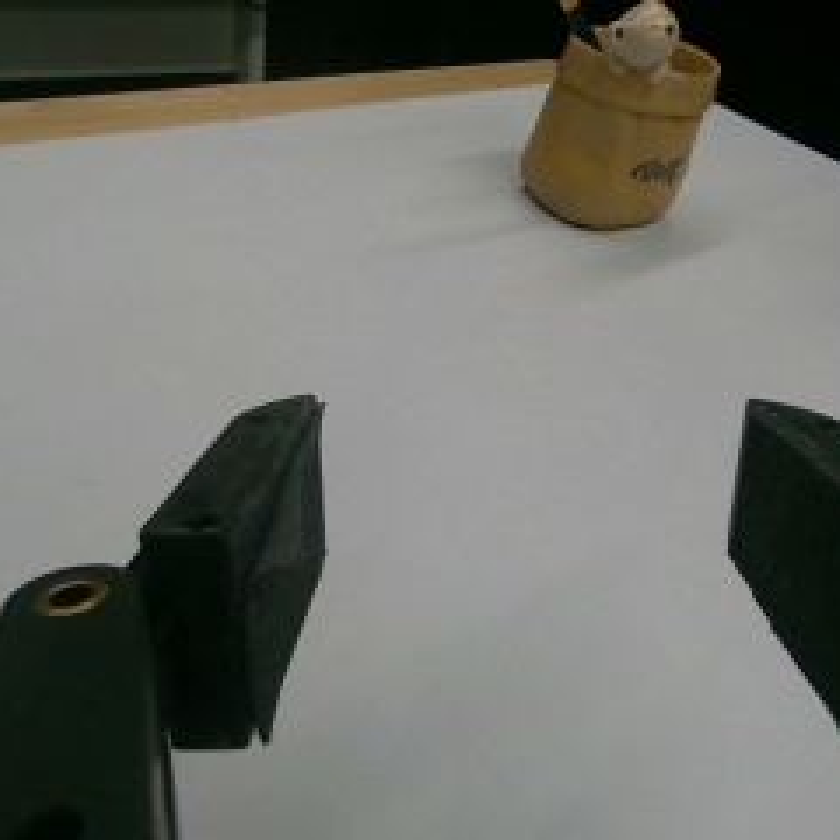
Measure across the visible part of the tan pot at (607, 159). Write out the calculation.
True size ~ 7.6 cm
Edges: (547, 102), (691, 157)
Size in pixels = sqrt((691 - 547)**2 + (157 - 102)**2) = 154 px
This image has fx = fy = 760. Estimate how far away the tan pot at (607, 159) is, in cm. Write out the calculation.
Distance = focal length * true size / size in pixels = 760 * 7.6 / 154 = 37.5 cm
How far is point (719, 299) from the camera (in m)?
0.353
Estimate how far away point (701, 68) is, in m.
0.372
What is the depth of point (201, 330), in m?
0.264
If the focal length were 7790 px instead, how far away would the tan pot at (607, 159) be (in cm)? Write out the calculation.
Distance = focal length * true size / size in pixels = 7790 * 7.6 / 154 = 384.4 cm
